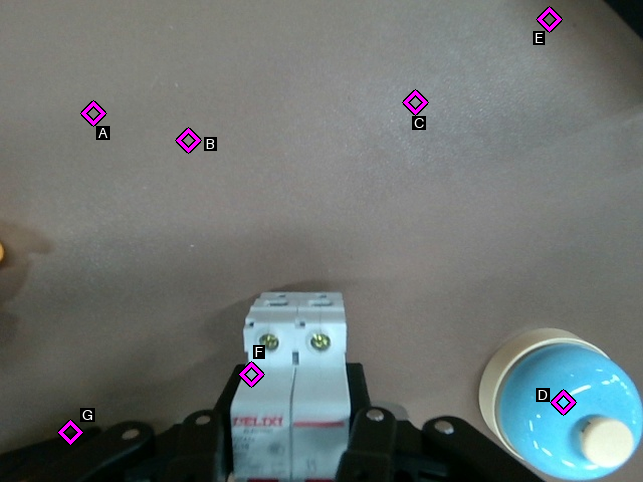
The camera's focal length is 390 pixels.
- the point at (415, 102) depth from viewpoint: 17.1 centimeters
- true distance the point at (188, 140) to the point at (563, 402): 18.9 centimeters
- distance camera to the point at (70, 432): 17.9 centimeters
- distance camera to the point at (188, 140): 16.7 centimeters
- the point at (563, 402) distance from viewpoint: 15.5 centimeters
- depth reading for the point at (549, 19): 17.0 centimeters
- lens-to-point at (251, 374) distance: 13.1 centimeters
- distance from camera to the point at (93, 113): 16.4 centimeters
